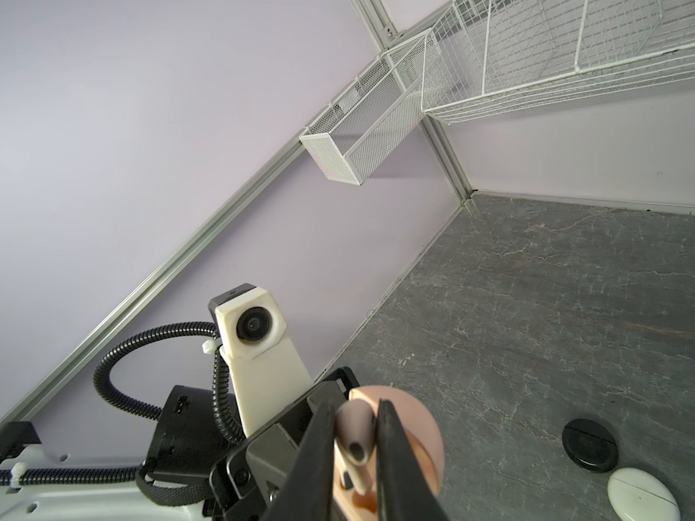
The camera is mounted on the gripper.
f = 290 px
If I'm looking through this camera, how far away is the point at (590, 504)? 0.310 m.
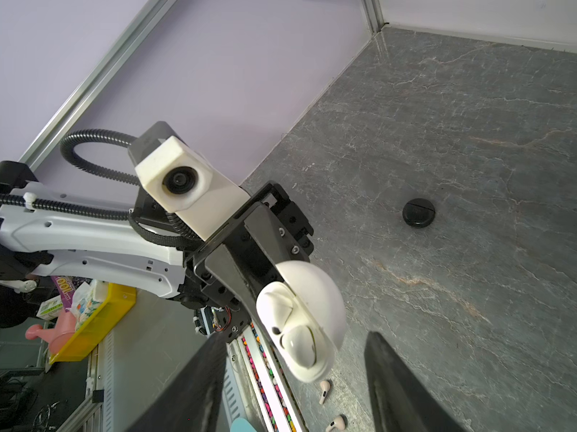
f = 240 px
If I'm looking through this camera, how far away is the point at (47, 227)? 0.276 m.
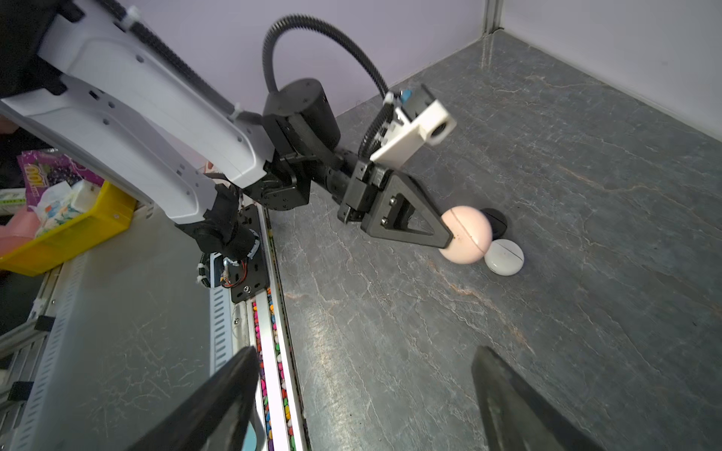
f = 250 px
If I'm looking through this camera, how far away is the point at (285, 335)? 0.410 m.
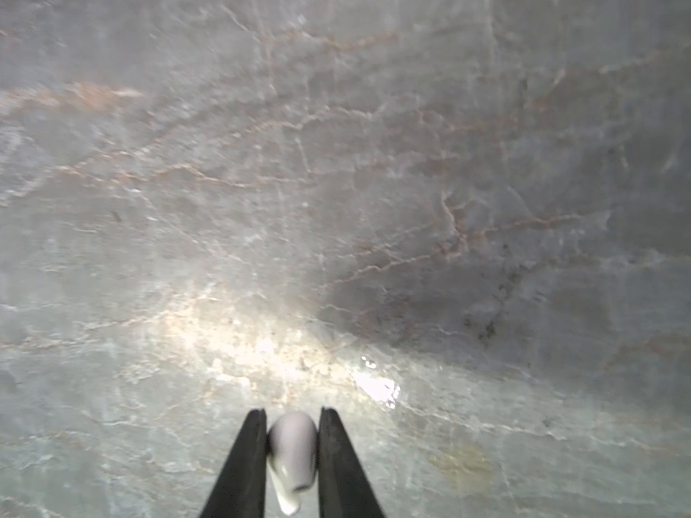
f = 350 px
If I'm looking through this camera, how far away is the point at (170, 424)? 0.156 m.
